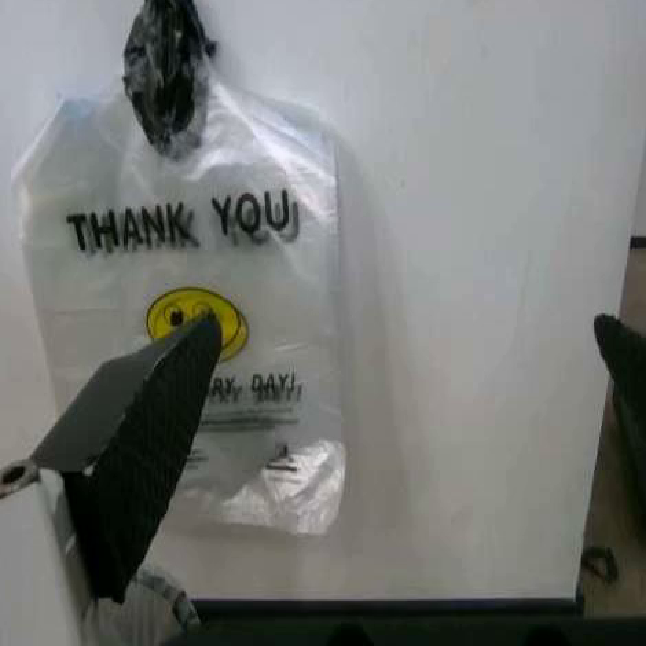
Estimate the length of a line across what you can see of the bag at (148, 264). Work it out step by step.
Real size: about 33.1 cm
Endpoints: (27, 268), (336, 259)
Size in the image = sqrt((336 - 27)^2 + (268 - 259)^2) = 309 px
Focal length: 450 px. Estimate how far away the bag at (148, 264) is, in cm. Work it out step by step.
Distance from the camera = focal length * real size / size in the image = 450 * 33.1 / 309 = 48.2 cm
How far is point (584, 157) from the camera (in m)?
0.485
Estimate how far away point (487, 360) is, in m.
0.542
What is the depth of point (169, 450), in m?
0.092
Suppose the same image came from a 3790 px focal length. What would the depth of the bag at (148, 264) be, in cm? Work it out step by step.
Distance from the camera = focal length * real size / size in the image = 3790 * 33.1 / 309 = 406.0 cm
